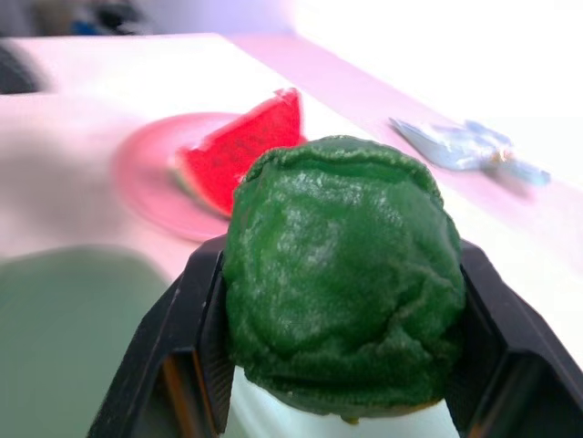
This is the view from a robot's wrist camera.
The point at (483, 216) is it farther from camera than the point at (347, 160)? Yes or no?
yes

Checking: how far is the point at (382, 207) from the bumpy dark green ball at pixel (342, 307)? Round it.
approx. 2 centimetres

Can you tell how far the bumpy dark green ball at pixel (342, 307) is from the camera? Round it.
approx. 6 centimetres

